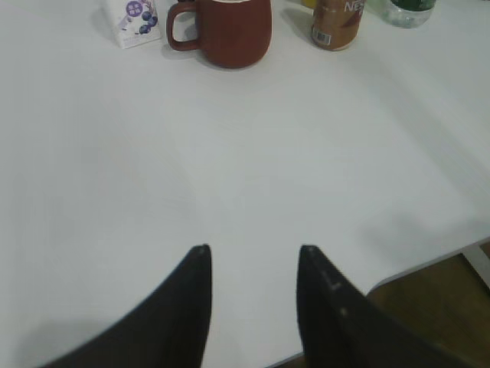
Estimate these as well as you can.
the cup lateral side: Left
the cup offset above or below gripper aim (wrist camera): 3 in up
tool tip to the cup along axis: 12 in
